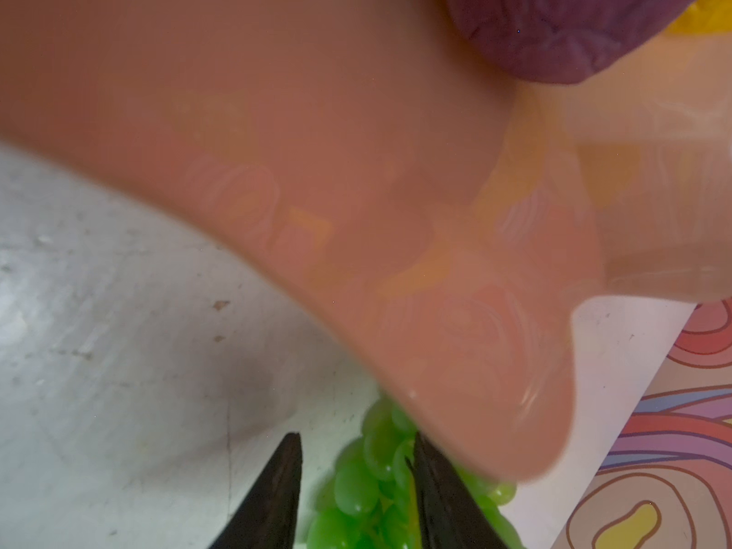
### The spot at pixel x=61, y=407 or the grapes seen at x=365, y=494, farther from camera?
grapes seen at x=365, y=494

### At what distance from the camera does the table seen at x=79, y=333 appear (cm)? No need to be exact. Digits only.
7

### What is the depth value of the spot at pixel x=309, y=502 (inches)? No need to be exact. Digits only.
5

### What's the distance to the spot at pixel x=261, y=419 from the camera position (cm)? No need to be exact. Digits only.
10

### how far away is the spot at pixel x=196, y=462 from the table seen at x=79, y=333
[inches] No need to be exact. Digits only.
2

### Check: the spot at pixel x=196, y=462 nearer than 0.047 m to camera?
No

